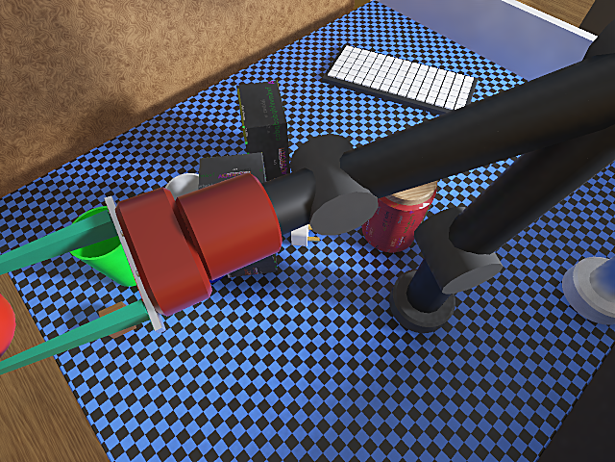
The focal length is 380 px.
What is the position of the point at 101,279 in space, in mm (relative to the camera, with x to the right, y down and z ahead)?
(-309, 73, 565)

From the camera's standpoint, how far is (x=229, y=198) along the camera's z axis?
0.292m

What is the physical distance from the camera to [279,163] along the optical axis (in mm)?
595

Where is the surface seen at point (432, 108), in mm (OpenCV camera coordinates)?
(247, -241, 741)

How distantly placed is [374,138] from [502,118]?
46.2 centimetres

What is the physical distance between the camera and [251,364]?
0.500 metres

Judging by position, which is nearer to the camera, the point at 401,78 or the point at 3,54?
the point at 3,54

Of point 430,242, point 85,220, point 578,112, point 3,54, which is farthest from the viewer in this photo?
point 3,54

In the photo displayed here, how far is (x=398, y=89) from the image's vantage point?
767 mm

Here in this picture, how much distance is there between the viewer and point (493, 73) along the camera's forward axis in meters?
0.817

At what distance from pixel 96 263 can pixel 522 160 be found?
18.83 inches

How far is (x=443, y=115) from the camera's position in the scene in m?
0.294

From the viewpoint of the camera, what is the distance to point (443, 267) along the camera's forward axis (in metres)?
0.379

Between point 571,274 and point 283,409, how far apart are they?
17.38 inches

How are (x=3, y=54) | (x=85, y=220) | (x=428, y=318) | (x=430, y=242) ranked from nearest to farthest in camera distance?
(x=85, y=220) → (x=430, y=242) → (x=428, y=318) → (x=3, y=54)

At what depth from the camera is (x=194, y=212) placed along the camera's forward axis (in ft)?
0.928

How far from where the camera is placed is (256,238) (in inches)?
11.65

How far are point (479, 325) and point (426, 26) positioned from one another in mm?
735

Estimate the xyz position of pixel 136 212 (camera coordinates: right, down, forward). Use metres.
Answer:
(-0.128, -0.014, 0.282)

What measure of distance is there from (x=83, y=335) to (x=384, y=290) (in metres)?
0.398

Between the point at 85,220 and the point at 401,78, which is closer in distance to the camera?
the point at 85,220

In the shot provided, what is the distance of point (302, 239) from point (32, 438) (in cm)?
98.9
